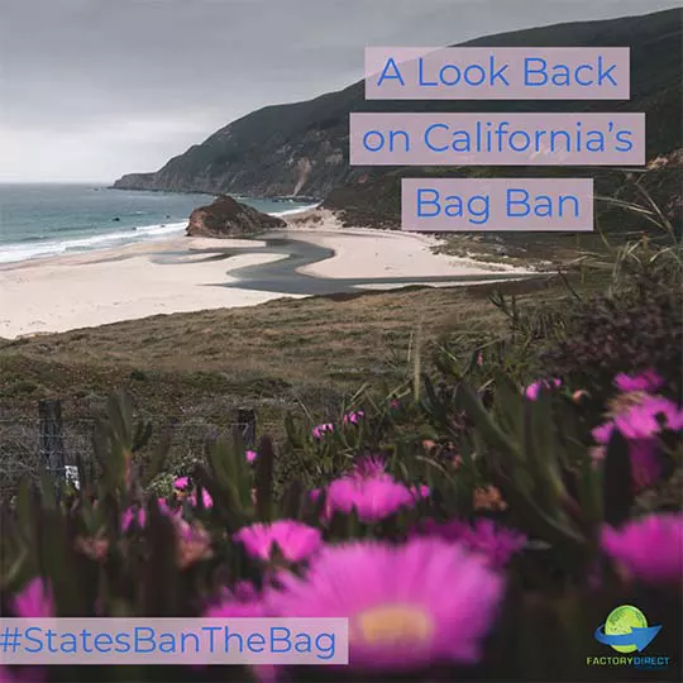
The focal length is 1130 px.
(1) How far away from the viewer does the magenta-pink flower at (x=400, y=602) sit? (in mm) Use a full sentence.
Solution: Relative to the camera, the magenta-pink flower at (x=400, y=602) sits at a depth of 425 mm.
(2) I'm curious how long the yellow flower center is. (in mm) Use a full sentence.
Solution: In the real world, the longest dimension of the yellow flower center is about 29 mm.
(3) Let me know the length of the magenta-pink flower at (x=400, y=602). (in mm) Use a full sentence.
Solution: Taking its longest dimension, the magenta-pink flower at (x=400, y=602) measures about 84 mm.
